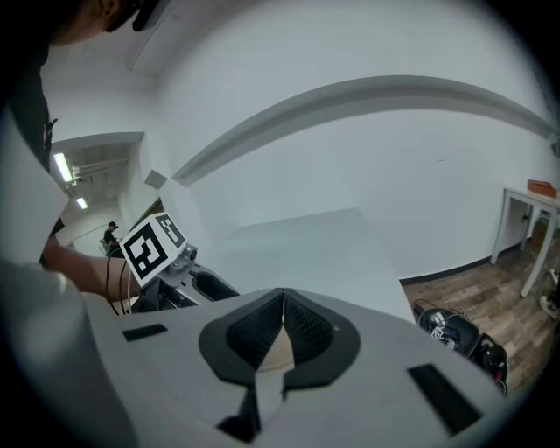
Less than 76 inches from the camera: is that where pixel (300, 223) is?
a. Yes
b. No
a. Yes
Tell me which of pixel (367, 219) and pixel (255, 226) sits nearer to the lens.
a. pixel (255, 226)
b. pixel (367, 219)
b. pixel (367, 219)
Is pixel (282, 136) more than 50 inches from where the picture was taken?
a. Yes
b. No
b. No
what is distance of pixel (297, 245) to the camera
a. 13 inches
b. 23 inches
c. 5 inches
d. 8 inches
b. 23 inches
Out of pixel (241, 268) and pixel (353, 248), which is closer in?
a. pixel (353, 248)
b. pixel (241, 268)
a. pixel (353, 248)
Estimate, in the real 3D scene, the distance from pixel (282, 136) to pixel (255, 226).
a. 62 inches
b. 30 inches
b. 30 inches
